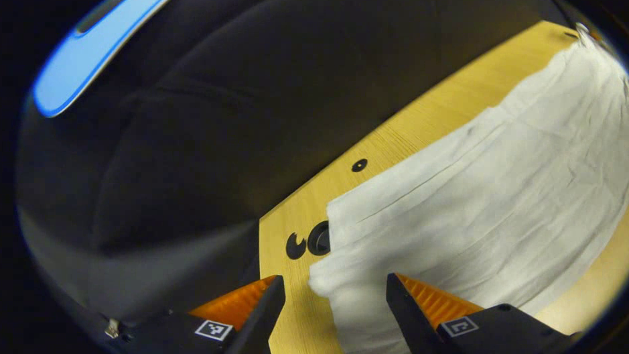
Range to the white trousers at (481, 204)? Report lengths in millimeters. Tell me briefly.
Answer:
The white trousers at (481, 204) has a depth from the camera of 155 mm.
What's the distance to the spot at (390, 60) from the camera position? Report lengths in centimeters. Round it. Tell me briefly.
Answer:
The spot at (390, 60) lies at roughly 22 cm from the camera.
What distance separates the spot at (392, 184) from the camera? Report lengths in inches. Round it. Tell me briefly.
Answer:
The z-distance from the camera to the spot at (392, 184) is 10 in.
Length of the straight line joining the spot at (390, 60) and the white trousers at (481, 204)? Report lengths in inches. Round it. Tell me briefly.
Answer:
distance from the spot at (390, 60) to the white trousers at (481, 204) is roughly 9 in
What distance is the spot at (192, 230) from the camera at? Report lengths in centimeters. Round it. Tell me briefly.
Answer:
The spot at (192, 230) lies at roughly 33 cm from the camera.
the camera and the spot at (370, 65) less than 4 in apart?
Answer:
nope
